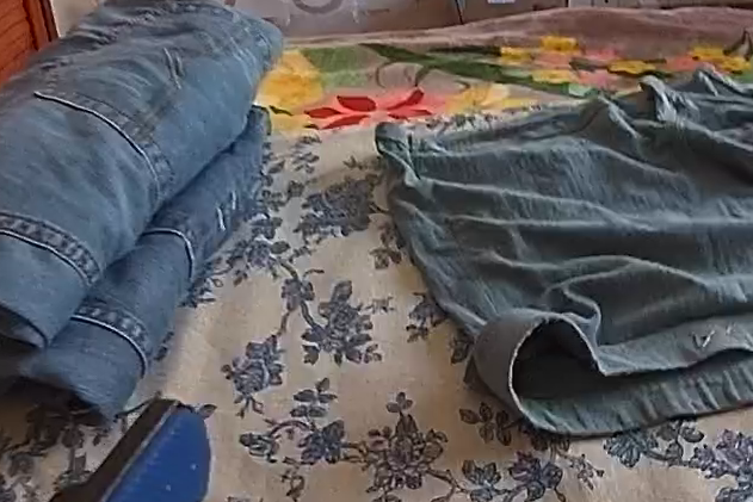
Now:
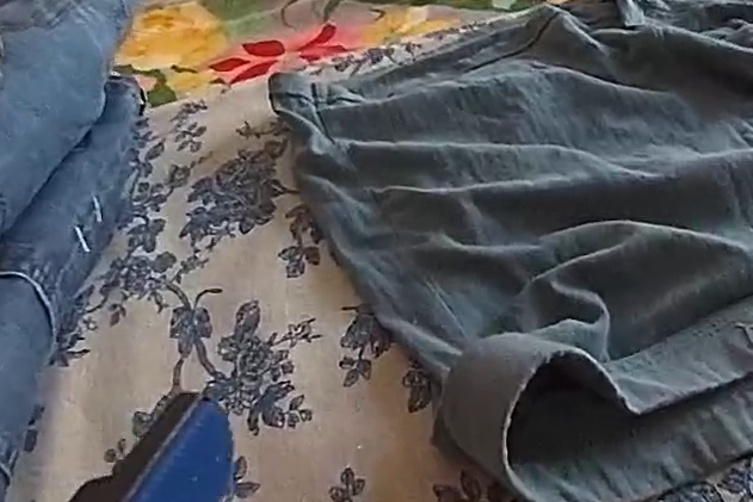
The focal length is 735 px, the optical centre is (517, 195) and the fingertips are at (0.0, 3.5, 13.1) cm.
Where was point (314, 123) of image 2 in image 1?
[408, 164]
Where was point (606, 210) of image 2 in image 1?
[614, 248]
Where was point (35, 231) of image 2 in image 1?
[189, 206]
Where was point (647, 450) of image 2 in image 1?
[609, 402]
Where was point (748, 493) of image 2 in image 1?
[675, 441]
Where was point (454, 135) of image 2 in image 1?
[512, 185]
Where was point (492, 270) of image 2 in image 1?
[524, 278]
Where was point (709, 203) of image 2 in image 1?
[690, 253]
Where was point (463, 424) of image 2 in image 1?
[486, 366]
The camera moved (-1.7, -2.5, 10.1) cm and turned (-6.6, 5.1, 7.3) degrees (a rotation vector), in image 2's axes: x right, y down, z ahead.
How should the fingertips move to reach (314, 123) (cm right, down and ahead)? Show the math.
Match in image 1: (408, 164)
Lens distortion: small
Without the rotation = (408, 164) rotated by (6.6, -5.1, -7.3) degrees = (330, 96)
Shift in y = 96 - 123 = -27 px
Pixels from centre = 96 - 195 = -99 px
Depth = (focal length * move down - pixels from centre * move ahead) / shift = (735 * (-2.5) - (-99) * 10.1) / (-27) = (-1837.5 - (-999.9)) / (-27) = -837.6 / (-27) = 31.0 cm
Right of the camera ≈ -8.9 cm
Down from the camera ≈ -3.1 cm
Offset = (right, down, depth) - fingertips = (-8.9, -3.1, 31.0) - (0.0, 3.5, 13.1) = (-8.9, -6.6, 17.9) cm
Between the fingers? no
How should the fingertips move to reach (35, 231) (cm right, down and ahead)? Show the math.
Match in image 1: (189, 206)
Lens distortion: too large to triangulate
Estimated depth ≈ 23.9 cm
Right of the camera ≈ -18.6 cm
Down from the camera ≈ 1.4 cm
Offset = (right, down, depth) - fingertips = (-18.6, 1.4, 23.9) - (0.0, 3.5, 13.1) = (-18.6, -2.1, 10.8) cm
Between the fingers? no
